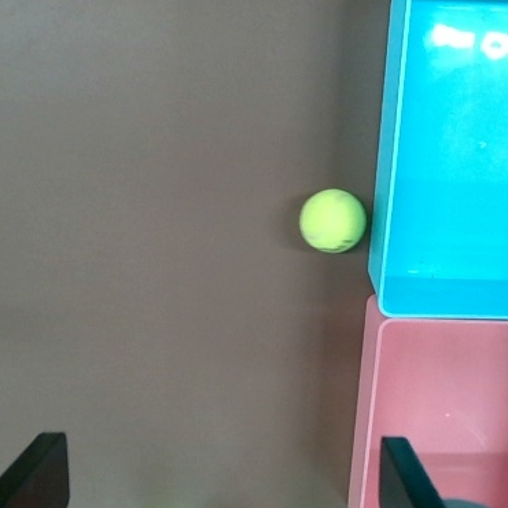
Viewed in portrait after a clockwise quarter-turn, does the pink bin at (494, 400) lie toward the bottom or top?
Bottom.
Swinging the camera right or left would put the yellow-green tennis ball at (332, 214) closer to the centre of view. Which is it?
Right.
Would the yellow-green tennis ball at (332, 214) have to move rightward in the picture to reach its centre?
No.
Would a gripper starting at the left edge of the image have less or more risk of hitting the pink bin at (494, 400) than one at the right edge?
Less.
